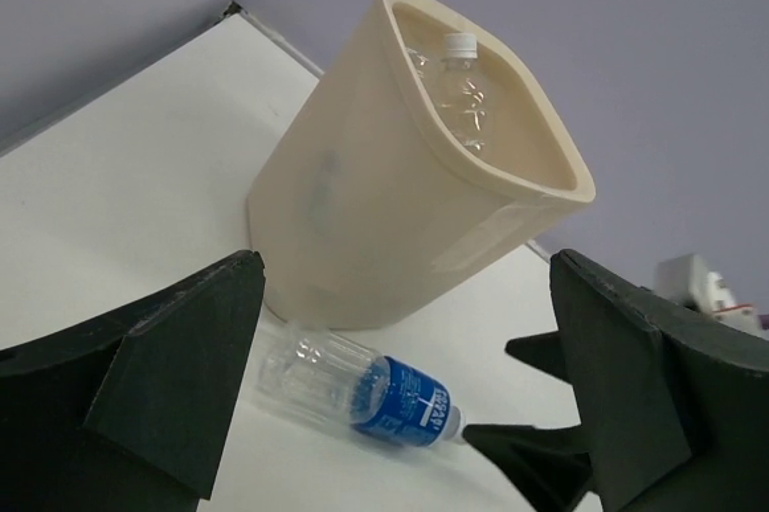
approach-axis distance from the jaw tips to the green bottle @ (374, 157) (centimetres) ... No green bottle in this image.
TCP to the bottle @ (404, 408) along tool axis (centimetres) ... 6.0
